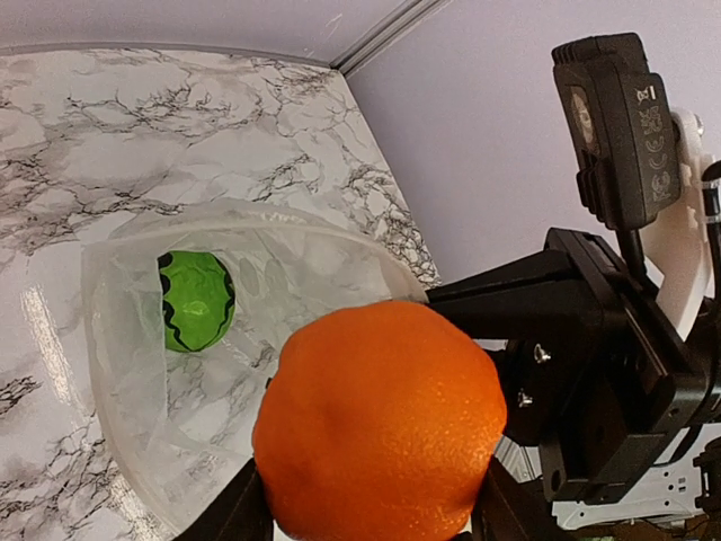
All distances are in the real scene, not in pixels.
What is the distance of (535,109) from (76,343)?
2.023ft

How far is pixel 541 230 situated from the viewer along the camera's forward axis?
0.537 m

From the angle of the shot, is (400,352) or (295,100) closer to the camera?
(400,352)

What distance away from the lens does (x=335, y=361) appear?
81 millimetres

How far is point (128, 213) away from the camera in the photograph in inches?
11.45

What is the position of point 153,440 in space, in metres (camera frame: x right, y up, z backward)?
(-0.169, -0.128, -0.250)

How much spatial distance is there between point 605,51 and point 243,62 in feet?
1.650

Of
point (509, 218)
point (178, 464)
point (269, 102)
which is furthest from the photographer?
point (509, 218)

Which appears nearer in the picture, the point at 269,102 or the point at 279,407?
the point at 279,407

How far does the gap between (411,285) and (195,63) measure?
43.4 centimetres

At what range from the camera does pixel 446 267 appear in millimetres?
651

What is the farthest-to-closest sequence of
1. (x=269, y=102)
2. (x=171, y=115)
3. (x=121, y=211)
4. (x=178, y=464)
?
(x=269, y=102), (x=171, y=115), (x=121, y=211), (x=178, y=464)

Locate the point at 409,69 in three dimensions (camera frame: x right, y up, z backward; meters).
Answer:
(0.072, 0.358, -0.584)

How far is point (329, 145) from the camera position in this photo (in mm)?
523

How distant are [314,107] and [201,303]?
1.293ft

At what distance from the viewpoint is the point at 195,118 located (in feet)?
1.213

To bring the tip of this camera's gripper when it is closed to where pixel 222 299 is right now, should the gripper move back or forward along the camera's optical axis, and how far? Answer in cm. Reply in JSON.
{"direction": "forward", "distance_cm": 16.4}

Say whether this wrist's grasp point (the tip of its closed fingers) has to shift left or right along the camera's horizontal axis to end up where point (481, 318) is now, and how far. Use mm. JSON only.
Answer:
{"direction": "right", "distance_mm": 35}

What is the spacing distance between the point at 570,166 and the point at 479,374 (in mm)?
522

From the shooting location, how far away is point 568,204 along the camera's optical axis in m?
0.503

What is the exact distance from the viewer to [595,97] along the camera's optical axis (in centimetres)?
7.5

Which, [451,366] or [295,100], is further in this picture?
[295,100]

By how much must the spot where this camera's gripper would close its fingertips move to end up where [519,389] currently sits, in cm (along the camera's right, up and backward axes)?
(5.3, 1.4, -3.1)

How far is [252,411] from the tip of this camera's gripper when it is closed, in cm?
26.1

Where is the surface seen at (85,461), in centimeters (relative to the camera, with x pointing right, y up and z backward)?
(-20.8, -13.5, -20.4)

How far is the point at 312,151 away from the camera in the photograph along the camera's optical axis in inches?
19.40

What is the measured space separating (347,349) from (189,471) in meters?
0.268
